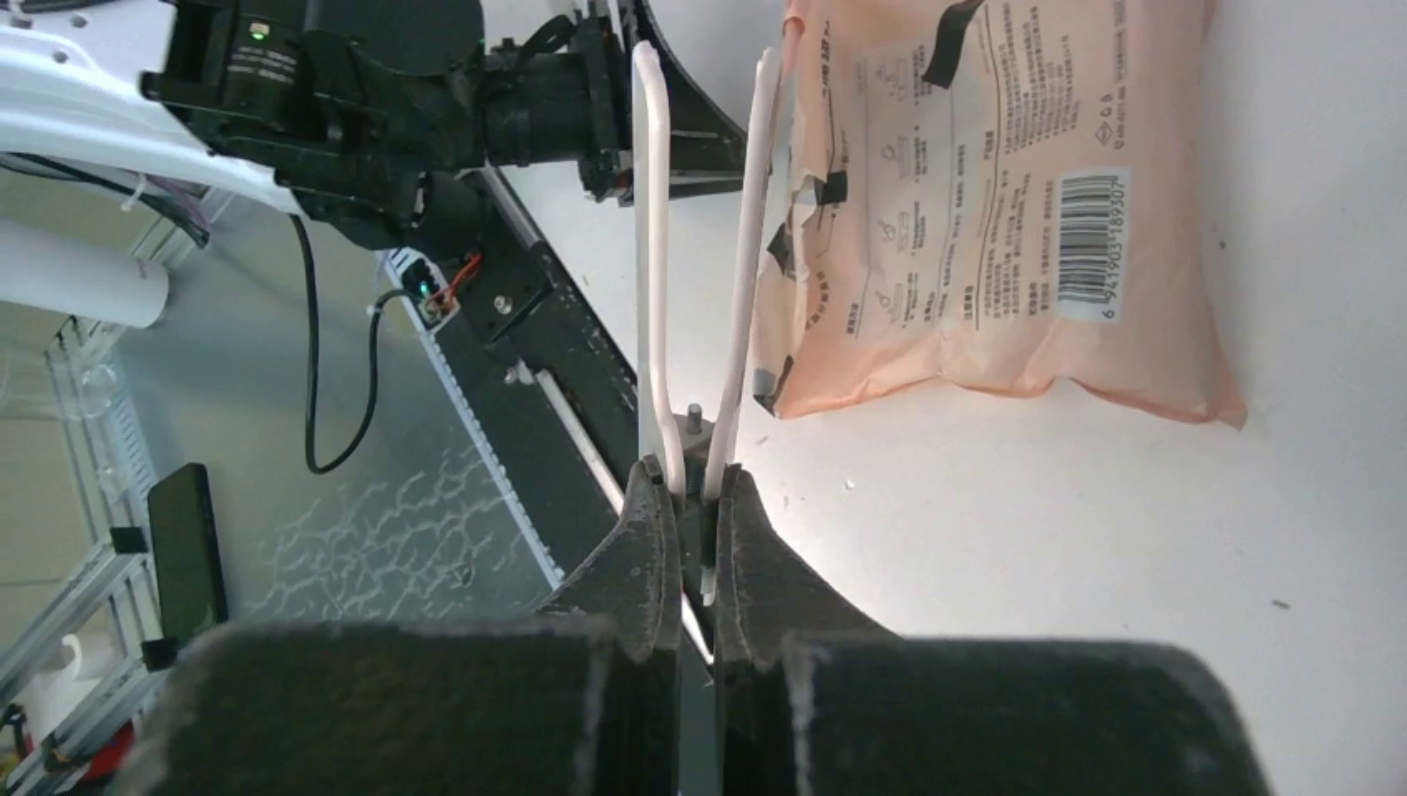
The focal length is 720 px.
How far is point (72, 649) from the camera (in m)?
0.68
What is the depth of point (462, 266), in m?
0.55
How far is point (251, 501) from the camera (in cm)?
62.7
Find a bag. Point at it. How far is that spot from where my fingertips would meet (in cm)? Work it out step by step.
Where the fingertips would meet: at (702, 479), depth: about 14.9 cm
Bag: at (984, 257), depth: about 37.1 cm
Forward = object depth - fingertip depth = 37.1 - 14.9 = 22.2 cm
Right of the fingertips: about 14.4 cm
Down from the fingertips: about -9.0 cm
Straight-line distance = sqrt(forward^2 + right^2 + down^2) = sqrt(22.2^2 + 14.4^2 + (-9.0)^2) = 27.9 cm
